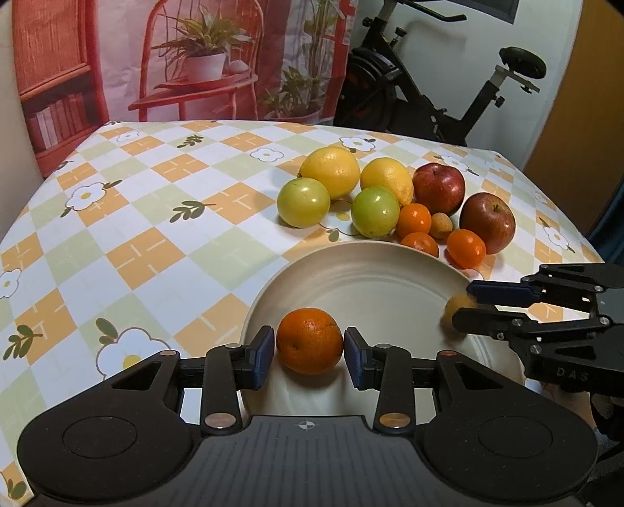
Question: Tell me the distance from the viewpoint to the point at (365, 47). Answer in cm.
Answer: 113.9

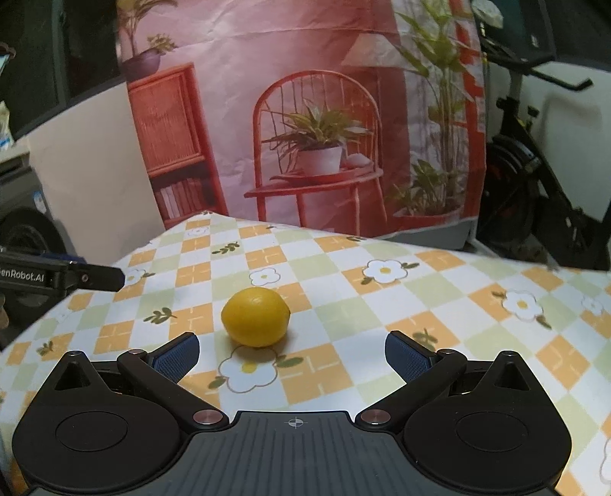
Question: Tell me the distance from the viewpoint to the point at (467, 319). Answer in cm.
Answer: 24.9

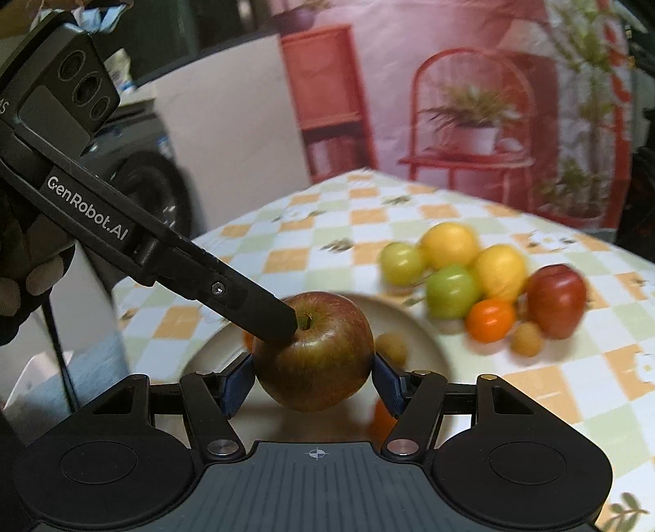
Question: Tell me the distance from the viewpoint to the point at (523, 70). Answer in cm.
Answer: 56.5

